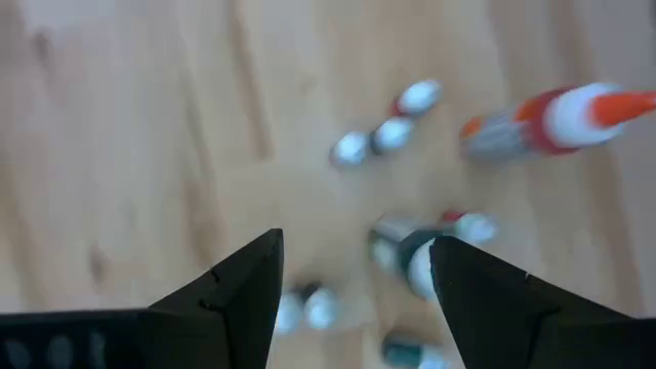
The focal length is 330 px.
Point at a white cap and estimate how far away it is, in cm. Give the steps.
Location: (420, 97)
Opposite edges: (402, 112), (438, 83)
Span in the image = sqrt((438 - 402)^2 + (112 - 83)^2) = 46 px
Physical span: about 2.8 cm
Distance from the camera = focal length * physical span / span in the image = 330 * 2.8 / 46 = 20.1 cm
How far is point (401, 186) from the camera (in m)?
0.237
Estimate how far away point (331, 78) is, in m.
0.232
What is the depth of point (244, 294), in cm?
6.7
